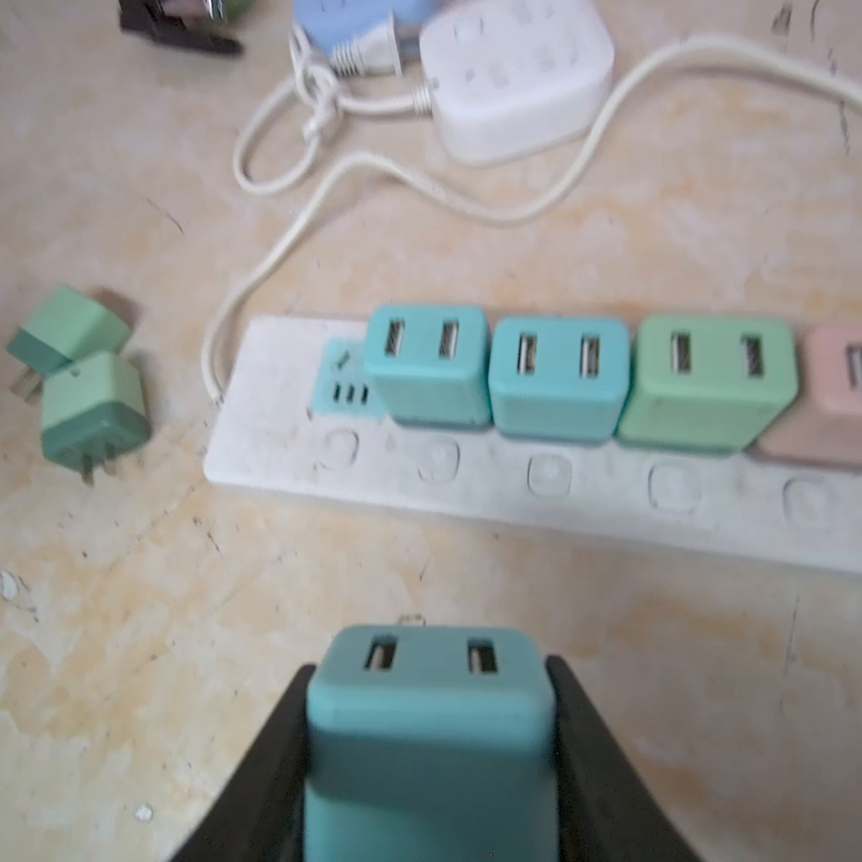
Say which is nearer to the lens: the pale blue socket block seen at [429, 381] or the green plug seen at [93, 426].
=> Of the pale blue socket block seen at [429, 381] and the green plug seen at [93, 426], the lower depth value goes to the pale blue socket block.
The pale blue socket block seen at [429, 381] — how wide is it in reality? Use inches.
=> The estimated width of the pale blue socket block seen at [429, 381] is 1.6in.
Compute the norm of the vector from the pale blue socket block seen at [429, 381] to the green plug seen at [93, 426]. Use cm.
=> A straight line from the pale blue socket block seen at [429, 381] to the green plug seen at [93, 426] would be 17.8cm long.
